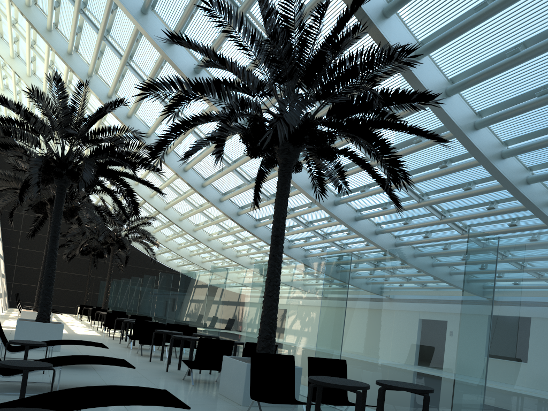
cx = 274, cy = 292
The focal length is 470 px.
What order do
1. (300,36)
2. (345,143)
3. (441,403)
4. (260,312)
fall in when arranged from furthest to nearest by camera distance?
(345,143), (260,312), (300,36), (441,403)

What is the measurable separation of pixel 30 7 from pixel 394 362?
18044mm

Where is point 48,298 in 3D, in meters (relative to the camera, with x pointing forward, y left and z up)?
(11.44, 5.53, -0.15)

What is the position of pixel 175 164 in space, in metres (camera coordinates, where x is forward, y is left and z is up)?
(18.92, 4.00, 5.20)

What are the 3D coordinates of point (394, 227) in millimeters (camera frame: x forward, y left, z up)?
(15143, -3917, 2097)

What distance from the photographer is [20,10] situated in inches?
645

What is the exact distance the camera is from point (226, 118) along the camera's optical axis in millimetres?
6403

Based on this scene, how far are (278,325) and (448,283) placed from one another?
4.58 m

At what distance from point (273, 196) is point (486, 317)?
13121mm

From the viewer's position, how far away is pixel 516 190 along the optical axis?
10.1 metres

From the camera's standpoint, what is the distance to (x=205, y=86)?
735 centimetres

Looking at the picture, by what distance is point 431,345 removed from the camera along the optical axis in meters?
6.20

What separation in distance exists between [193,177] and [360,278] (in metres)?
13.3

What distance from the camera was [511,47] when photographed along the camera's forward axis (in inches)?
315

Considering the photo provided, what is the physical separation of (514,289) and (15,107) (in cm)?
1050

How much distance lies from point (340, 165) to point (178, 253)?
2305cm

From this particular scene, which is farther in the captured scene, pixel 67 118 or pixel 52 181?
pixel 52 181

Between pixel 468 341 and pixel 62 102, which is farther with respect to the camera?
pixel 62 102

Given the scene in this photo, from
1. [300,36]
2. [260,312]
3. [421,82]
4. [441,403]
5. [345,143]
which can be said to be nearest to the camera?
[441,403]

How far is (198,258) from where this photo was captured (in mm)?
32028

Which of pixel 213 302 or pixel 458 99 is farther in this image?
pixel 213 302

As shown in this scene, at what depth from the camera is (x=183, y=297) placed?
1539 centimetres

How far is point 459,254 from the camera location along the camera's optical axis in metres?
5.99
